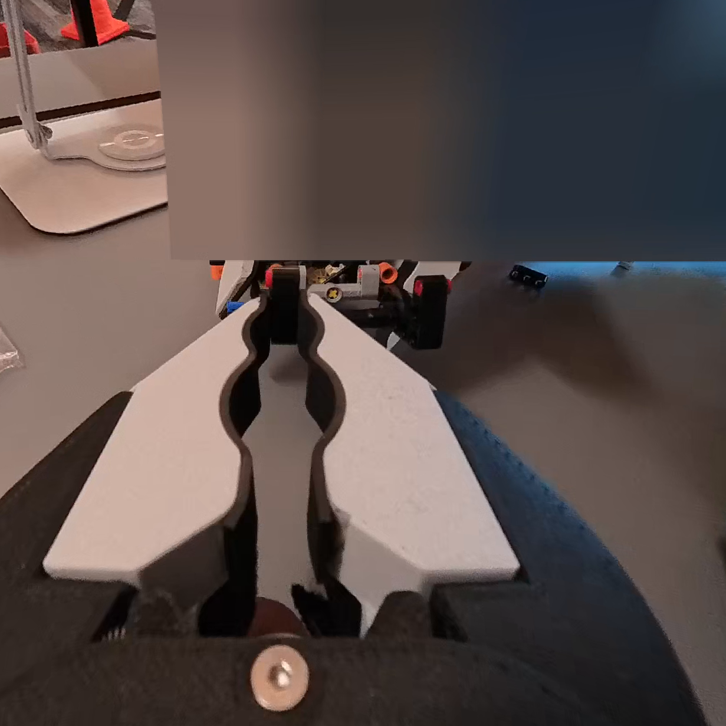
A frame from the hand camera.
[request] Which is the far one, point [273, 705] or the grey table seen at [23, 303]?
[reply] The grey table seen at [23, 303]
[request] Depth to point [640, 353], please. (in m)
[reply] About 0.324 meters
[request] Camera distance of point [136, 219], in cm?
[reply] About 32.0 centimeters
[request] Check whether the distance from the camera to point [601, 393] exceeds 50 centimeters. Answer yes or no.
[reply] No
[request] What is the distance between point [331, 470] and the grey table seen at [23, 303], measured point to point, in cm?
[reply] About 26.5 centimeters
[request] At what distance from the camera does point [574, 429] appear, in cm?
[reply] About 27.4 centimeters
